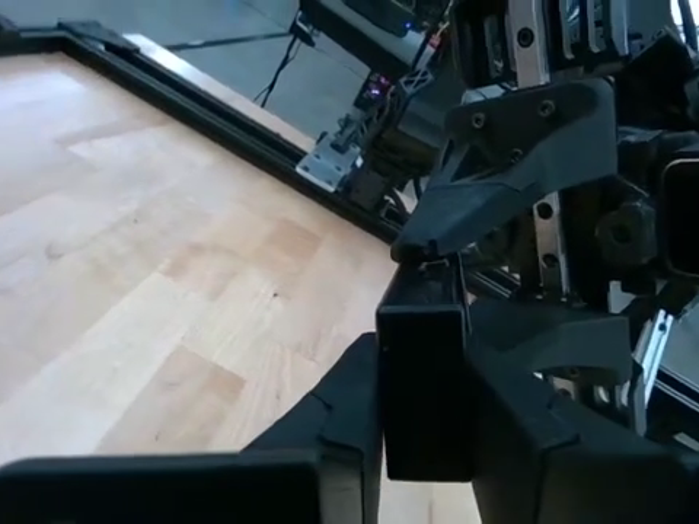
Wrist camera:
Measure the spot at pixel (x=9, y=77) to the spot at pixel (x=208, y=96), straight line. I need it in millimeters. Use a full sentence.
Taking depth into account, the spot at pixel (x=9, y=77) and the spot at pixel (x=208, y=96) are 196 mm apart.

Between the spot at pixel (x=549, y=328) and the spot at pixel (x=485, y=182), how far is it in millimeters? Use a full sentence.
The distance of the spot at pixel (x=485, y=182) from the spot at pixel (x=549, y=328) is about 53 mm.

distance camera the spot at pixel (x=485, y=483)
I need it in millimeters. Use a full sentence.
Seen from the camera, the spot at pixel (x=485, y=483) lies at a depth of 77 mm.

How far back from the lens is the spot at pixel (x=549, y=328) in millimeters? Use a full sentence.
In this image, the depth of the spot at pixel (x=549, y=328) is roughly 150 mm.

